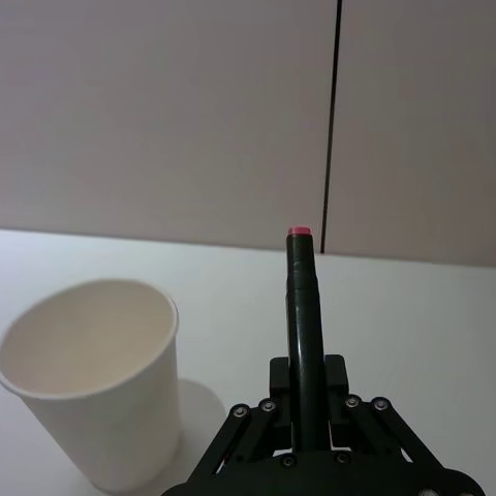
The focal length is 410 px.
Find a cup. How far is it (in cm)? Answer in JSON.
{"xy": [87, 357], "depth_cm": 25.3}
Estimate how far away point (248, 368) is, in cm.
34.0
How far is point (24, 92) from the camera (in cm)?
39.8
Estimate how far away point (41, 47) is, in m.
0.373
